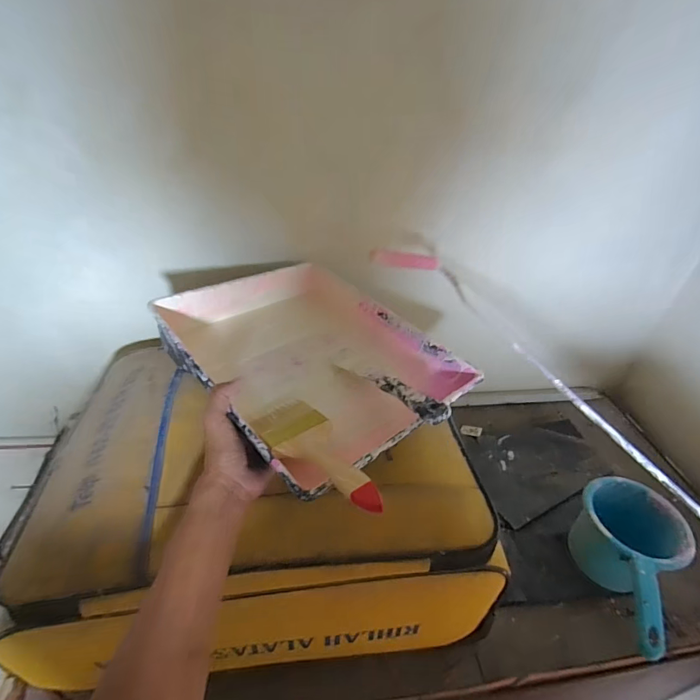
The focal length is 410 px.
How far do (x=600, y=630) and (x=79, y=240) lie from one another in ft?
3.33

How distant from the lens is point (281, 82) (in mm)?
679

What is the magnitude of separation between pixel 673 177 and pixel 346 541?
80.9cm

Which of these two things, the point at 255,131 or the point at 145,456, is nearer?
the point at 145,456

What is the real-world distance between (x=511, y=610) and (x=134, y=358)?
71.3 cm

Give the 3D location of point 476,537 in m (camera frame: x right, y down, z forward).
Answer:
(0.135, 0.200, 0.437)

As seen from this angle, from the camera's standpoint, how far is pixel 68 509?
45.1 cm

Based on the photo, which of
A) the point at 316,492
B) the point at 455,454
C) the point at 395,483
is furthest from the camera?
the point at 455,454

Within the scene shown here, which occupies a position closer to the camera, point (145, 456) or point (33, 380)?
point (145, 456)

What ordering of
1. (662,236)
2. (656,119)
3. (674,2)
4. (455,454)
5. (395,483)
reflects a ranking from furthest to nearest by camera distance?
(662,236) → (656,119) → (674,2) → (455,454) → (395,483)

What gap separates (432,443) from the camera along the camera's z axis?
0.51 m

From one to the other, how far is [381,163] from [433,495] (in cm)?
56.5

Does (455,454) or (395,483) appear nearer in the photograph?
(395,483)

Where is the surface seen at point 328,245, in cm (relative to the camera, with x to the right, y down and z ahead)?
(-4.1, -19.7, 76.9)

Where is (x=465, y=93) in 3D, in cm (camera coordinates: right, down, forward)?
(18.7, -41.4, 66.0)

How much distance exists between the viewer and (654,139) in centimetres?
68.2

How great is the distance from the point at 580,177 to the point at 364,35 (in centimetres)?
44.9

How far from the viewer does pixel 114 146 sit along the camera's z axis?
62.4cm

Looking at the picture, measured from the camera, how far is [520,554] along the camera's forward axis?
2.220 ft

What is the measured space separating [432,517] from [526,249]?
0.62 meters

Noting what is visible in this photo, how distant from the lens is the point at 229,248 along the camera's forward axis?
76.5 cm

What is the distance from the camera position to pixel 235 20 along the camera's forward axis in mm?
624

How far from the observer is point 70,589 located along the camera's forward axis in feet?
1.32
